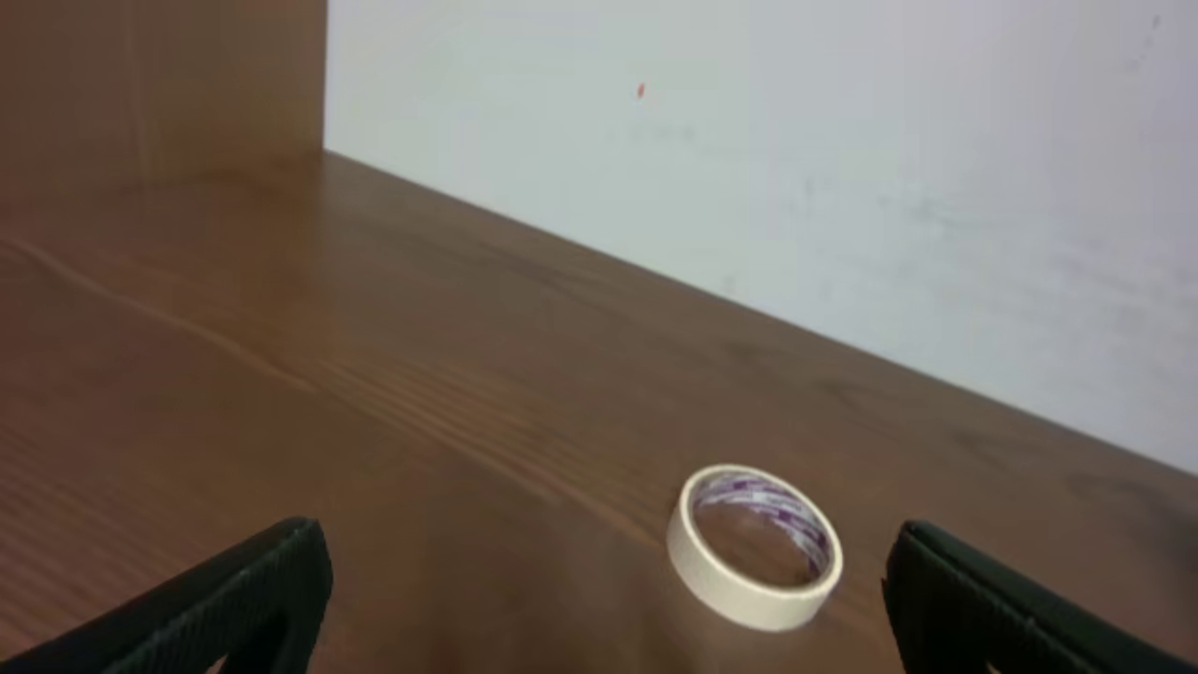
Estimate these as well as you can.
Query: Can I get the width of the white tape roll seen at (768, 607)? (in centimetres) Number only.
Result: 8
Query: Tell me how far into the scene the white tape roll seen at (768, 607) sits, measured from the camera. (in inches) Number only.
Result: 11
